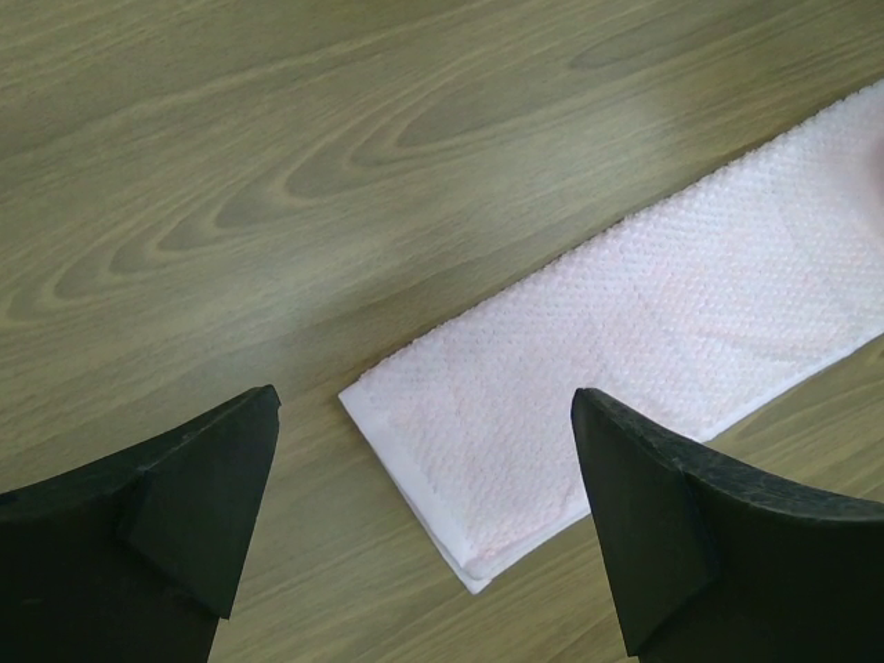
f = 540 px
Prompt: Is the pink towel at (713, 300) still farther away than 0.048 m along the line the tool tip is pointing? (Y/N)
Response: Y.

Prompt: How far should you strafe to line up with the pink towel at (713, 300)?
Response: 14.6 cm right.

